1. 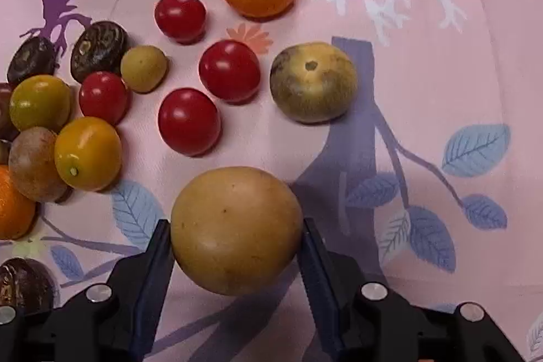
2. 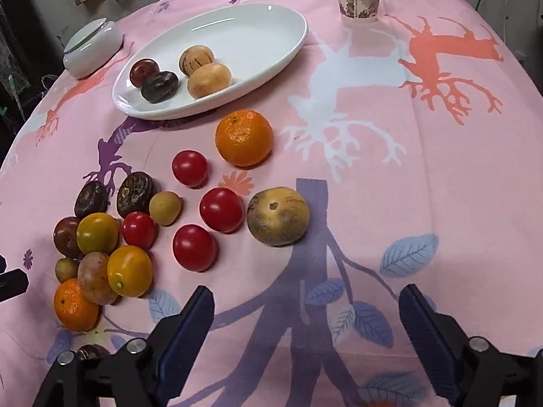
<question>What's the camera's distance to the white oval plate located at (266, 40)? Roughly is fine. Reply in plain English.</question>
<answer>Estimated at 30 centimetres.</answer>
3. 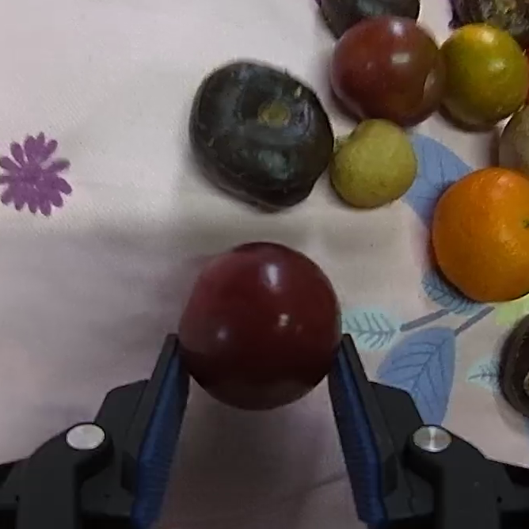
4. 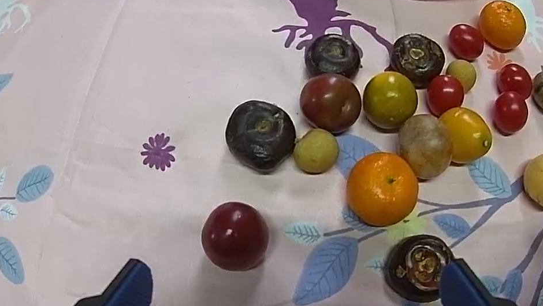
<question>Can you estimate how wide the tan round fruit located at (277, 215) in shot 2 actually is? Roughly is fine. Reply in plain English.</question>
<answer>Around 4 centimetres, I'd say.</answer>
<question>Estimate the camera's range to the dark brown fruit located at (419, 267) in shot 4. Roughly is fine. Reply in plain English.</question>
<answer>Around 20 centimetres.</answer>
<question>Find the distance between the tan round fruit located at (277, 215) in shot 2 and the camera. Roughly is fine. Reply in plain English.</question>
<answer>Around 17 centimetres.</answer>
